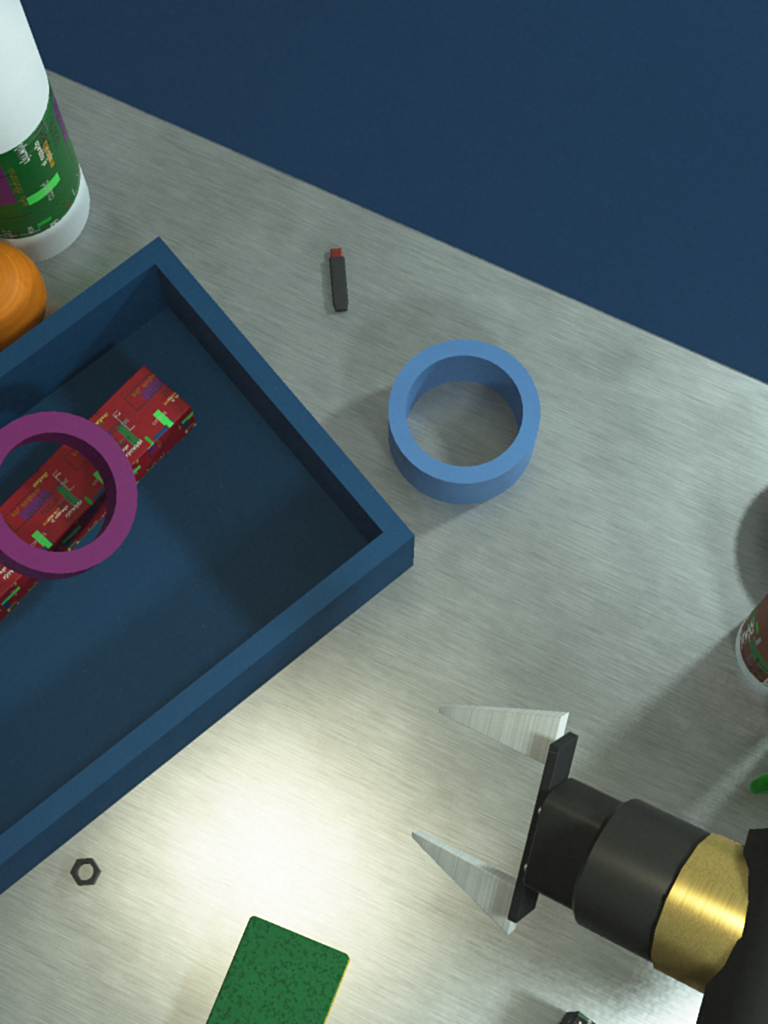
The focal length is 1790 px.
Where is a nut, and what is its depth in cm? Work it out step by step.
Pixel: (79, 865)
Endpoints: (70, 872), (100, 872)
Size in the image = 100 - 70 = 30 px
Actual size: about 1.9 cm
Depth = focal length * actual size / size in the image = 1790 * 1.9 / 30 = 113.4 cm
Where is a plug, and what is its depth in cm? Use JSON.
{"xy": [338, 280], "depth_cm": 122.5}
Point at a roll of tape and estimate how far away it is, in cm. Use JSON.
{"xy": [111, 477], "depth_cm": 112.9}
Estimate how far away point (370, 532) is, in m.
1.144
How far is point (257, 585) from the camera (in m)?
1.170
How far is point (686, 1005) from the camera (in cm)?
109.9
